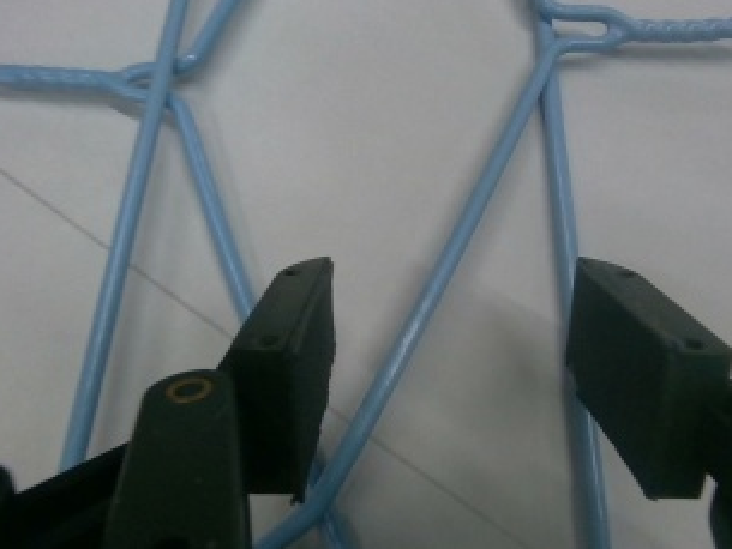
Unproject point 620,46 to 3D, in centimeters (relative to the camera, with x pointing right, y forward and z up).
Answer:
(7.2, 14.1, 6.4)

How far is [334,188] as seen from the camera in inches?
5.27

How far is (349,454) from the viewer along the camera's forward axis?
0.114 m

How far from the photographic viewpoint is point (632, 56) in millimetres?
140

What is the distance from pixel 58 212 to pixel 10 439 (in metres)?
0.055

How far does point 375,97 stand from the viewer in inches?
5.54

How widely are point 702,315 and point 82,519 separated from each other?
127 mm

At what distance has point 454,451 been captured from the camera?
11.4 cm

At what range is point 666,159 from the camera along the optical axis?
0.130 metres

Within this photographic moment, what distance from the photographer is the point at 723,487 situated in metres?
0.062

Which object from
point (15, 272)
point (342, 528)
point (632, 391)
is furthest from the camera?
point (15, 272)

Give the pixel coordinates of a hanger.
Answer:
(452,260)

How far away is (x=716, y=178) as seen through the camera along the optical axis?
128mm

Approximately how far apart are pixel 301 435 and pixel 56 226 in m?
0.098

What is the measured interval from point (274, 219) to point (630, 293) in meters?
0.085

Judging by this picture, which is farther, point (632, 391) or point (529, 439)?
point (529, 439)

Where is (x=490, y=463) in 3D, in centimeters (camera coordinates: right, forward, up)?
(2.8, 11.3, -4.2)

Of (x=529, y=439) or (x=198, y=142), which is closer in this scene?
(x=529, y=439)
